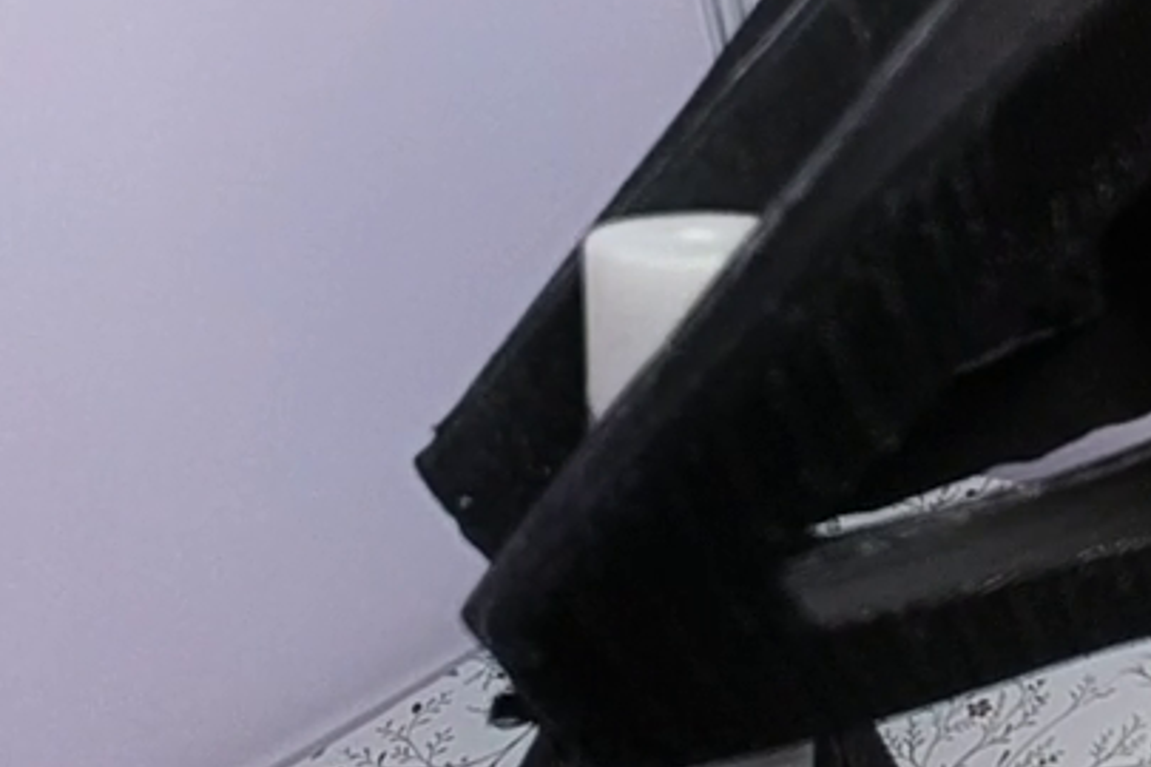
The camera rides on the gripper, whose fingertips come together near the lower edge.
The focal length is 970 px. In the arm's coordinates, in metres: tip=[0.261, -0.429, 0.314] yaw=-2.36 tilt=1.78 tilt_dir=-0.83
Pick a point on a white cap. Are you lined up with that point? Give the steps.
White cap: at (649, 265)
Spot straight below the gripper: below the image
Error right in the image ≈ 0.009 m
Error up in the image ≈ -0.021 m, after correcting for the viewing angle (in raw pixels, the point is above the landing spot)
Image right, in the arm's axes = (cos(yaw), sin(yaw)) = (cos(-2.36), sin(-2.36)) = (-0.710, -0.704)
Image up, in the arm's axes = (-sin(yaw), cos(yaw)) = (0.704, -0.710)
Move = error right * image right + error up * image up = 0.009 * (-0.710, -0.704) + (-0.021) * (0.704, -0.710) = (-0.021, 0.009) m
Goal = tip + move = (0.261, -0.429) + (-0.021, 0.009) = (0.240, -0.420) m
Distance to move = sqrt((-0.021)^2 + 0.009^2) = 0.023 m
Lined up (within 0.02 m)? 0.023 >= 0.02, so no
